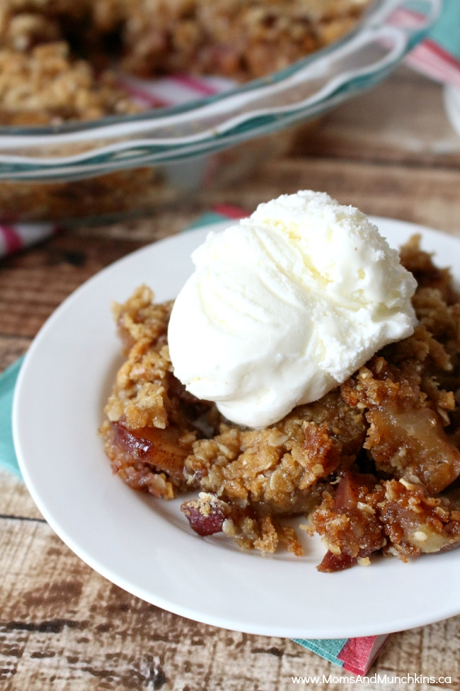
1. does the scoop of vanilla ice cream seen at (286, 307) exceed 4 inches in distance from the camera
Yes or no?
Yes.
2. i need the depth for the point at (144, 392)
10.8 inches.
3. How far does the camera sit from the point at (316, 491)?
10.3 inches.
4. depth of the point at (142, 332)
11.4 inches.
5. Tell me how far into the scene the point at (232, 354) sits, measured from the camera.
10.1 inches.
